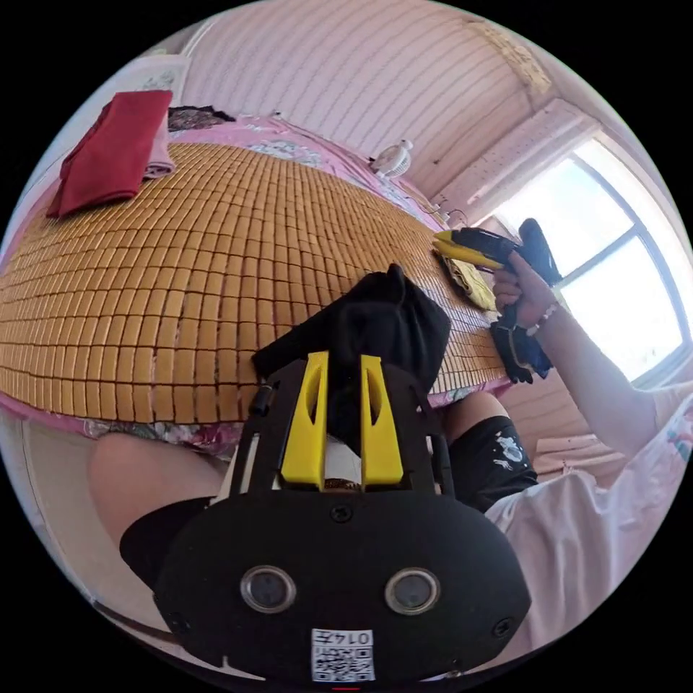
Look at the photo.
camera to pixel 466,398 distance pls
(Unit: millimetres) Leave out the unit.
500
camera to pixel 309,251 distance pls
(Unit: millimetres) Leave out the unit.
353
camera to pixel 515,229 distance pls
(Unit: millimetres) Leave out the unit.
1280
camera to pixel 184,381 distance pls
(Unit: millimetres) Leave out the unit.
171
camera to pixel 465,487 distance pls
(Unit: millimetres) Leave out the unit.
277
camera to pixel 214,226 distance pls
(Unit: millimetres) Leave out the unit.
258
